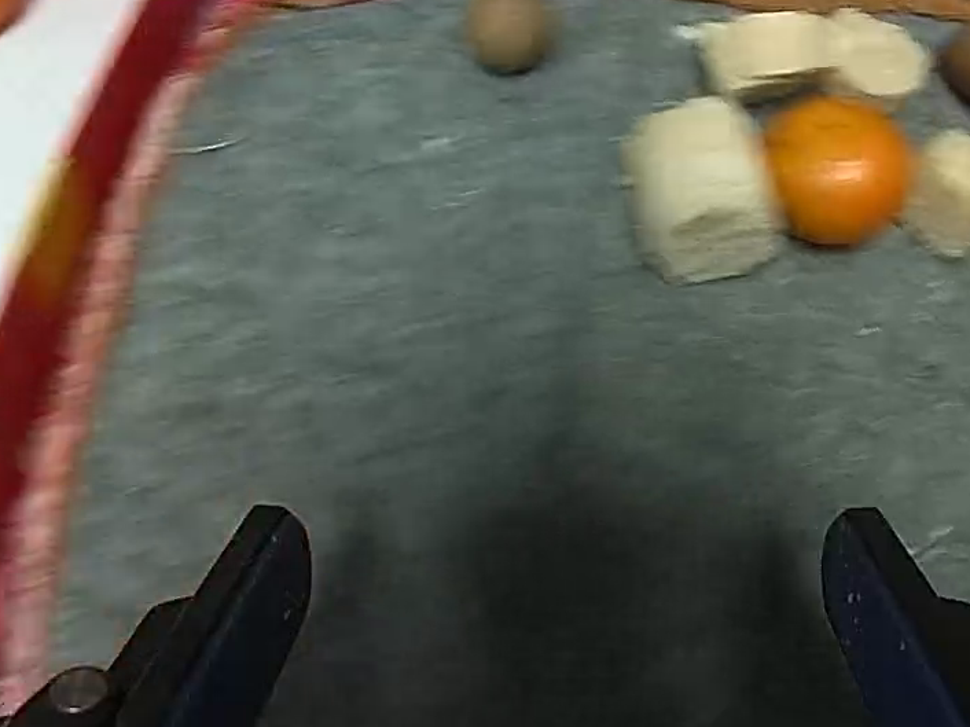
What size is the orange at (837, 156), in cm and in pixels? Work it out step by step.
Actual size ~ 3.2 cm
Edge pixels: (818, 97), (865, 238)
Size in the image = sqrt((865 - 818)**2 + (238 - 97)**2) = 149 px
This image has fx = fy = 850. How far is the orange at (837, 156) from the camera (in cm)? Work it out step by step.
Depth = focal length * actual size / size in the image = 850 * 3.2 / 149 = 18.3 cm
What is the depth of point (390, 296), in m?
0.169
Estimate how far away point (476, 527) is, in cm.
14.6
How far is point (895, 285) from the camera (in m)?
0.182
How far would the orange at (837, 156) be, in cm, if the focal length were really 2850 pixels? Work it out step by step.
Depth = focal length * actual size / size in the image = 2850 * 3.2 / 149 = 61.2 cm
